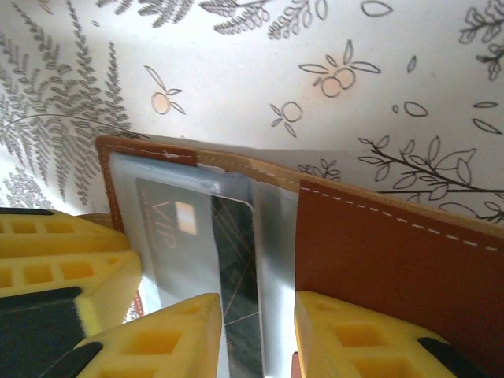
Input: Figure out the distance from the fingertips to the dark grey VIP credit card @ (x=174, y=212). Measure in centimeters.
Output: 4 centimeters
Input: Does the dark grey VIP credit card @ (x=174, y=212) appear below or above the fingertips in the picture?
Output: Above
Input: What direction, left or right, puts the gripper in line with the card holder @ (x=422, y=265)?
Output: Right
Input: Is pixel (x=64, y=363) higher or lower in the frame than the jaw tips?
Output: Lower
